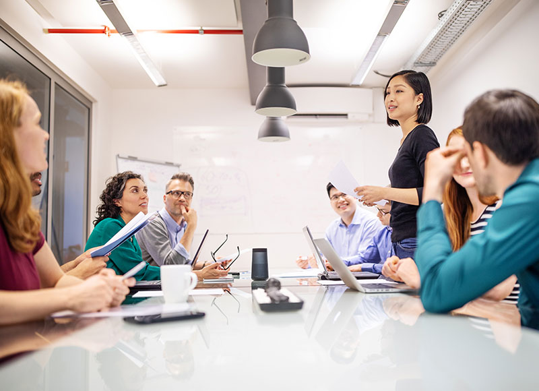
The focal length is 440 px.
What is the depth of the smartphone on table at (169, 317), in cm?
98.1
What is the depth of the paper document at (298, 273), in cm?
237.7
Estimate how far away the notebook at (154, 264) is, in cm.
168.4
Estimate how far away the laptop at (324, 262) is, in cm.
198.3
